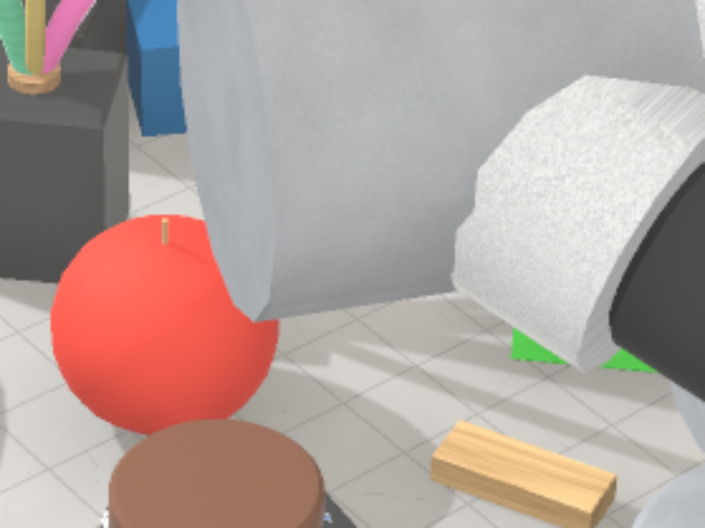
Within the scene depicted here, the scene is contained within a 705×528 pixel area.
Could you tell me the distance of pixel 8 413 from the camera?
46.70 inches

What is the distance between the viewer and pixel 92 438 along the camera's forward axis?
1.176 metres

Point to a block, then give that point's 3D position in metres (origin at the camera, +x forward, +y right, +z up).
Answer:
(524, 478), at (1.145, 0.063, -0.079)

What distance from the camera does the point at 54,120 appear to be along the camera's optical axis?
1200 millimetres

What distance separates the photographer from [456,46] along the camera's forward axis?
2.391 ft

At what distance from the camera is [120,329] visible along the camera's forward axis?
1.130 m

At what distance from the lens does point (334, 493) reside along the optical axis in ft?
3.789

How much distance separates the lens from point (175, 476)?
1.017 m
